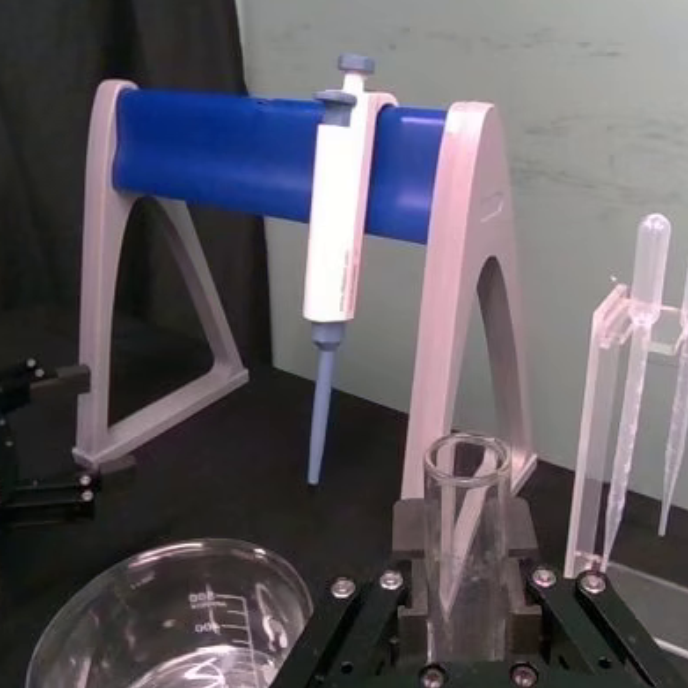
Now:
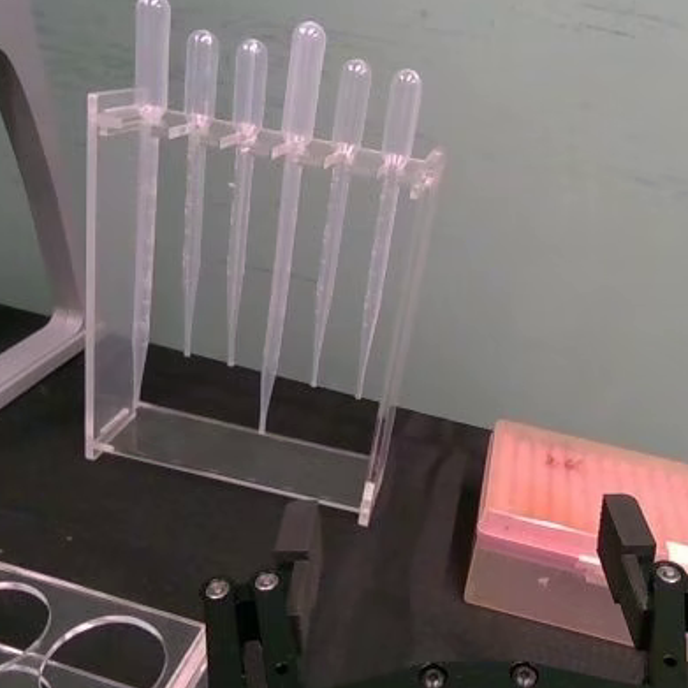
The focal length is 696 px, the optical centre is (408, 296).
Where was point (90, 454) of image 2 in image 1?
hidden
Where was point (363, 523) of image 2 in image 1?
out of view
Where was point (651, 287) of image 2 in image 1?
out of view
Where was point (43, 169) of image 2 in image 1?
[508, 338]
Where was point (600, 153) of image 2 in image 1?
out of view
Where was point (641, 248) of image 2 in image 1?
out of view
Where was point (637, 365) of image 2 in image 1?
out of view
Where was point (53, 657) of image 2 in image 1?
out of view
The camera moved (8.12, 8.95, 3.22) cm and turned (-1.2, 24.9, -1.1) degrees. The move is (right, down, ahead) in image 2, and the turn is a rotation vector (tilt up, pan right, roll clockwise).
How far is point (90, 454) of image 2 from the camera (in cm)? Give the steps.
In image 1: hidden, so can't triangulate
Depth: about 36.9 cm
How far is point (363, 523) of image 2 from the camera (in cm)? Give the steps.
In image 1: out of view, so can't triangulate
Depth: about 36.1 cm
